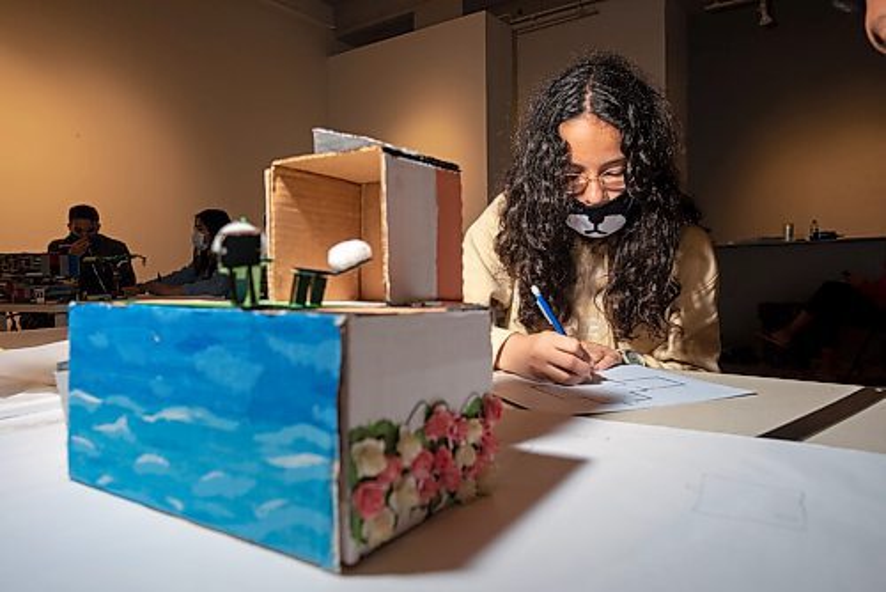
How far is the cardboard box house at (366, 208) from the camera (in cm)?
44.2
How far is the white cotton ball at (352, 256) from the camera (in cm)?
35.9
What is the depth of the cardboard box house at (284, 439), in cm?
32.6
